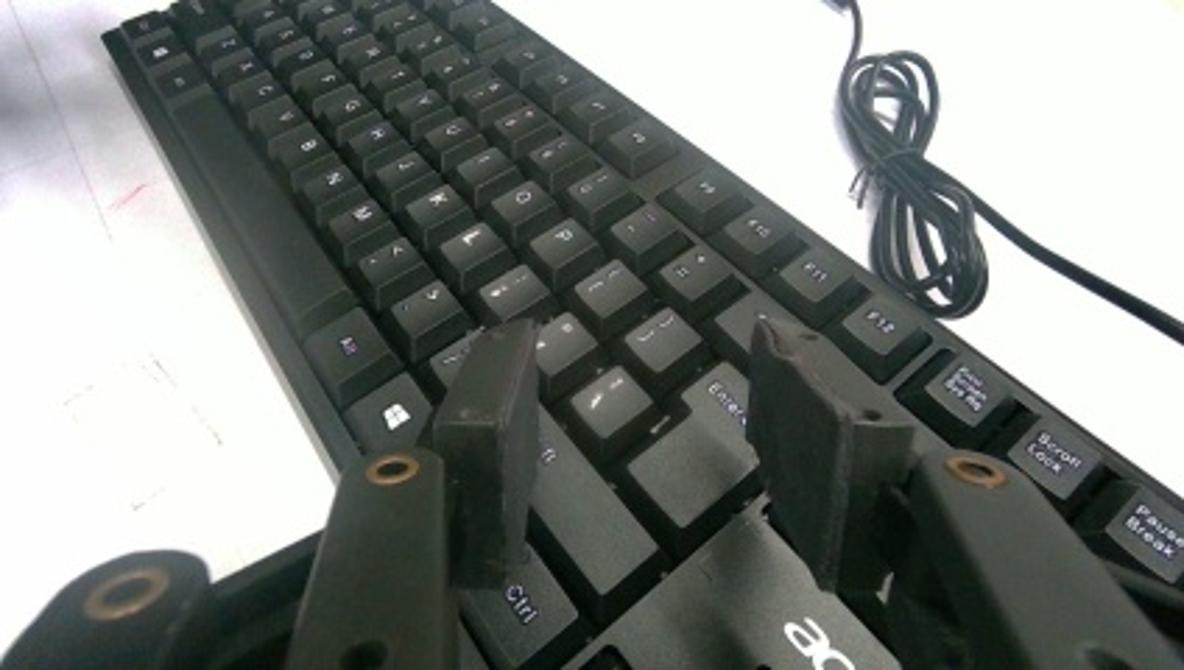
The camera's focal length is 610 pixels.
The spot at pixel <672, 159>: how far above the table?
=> 2.0 centimetres
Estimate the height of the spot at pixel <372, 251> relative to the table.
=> 1.7 centimetres
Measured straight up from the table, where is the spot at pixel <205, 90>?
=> 1.8 centimetres
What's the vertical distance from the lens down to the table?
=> 13.7 centimetres
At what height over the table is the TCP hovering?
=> 4.1 centimetres
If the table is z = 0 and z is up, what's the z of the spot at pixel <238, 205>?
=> 1.7 centimetres
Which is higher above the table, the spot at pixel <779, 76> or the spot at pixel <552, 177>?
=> the spot at pixel <552, 177>
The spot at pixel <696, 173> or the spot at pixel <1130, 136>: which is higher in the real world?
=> the spot at pixel <696, 173>
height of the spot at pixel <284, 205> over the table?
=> 1.8 centimetres
